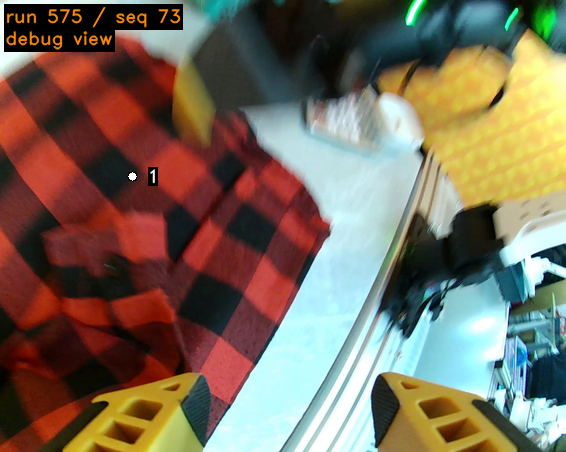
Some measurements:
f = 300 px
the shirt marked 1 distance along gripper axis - 14 centimetres
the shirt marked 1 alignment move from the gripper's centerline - 10 centimetres left and 3 centimetres up
